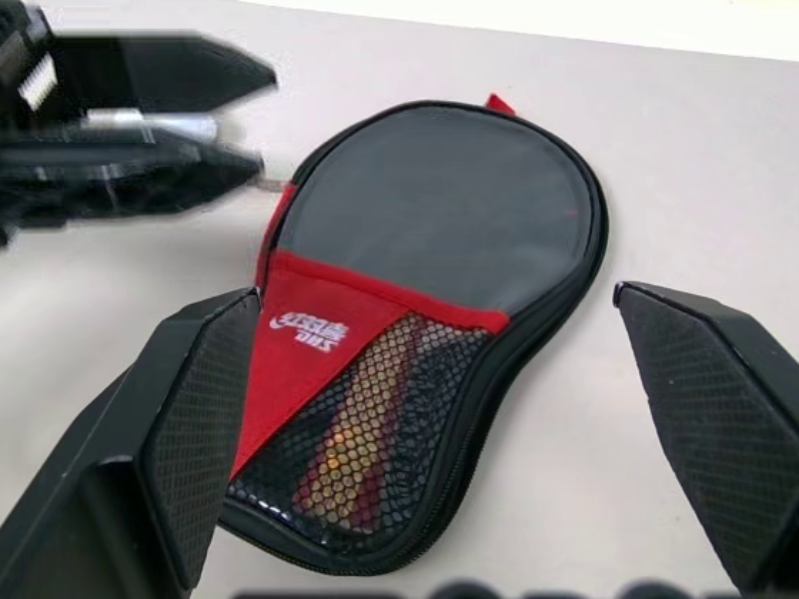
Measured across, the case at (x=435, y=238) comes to 0.137 m.
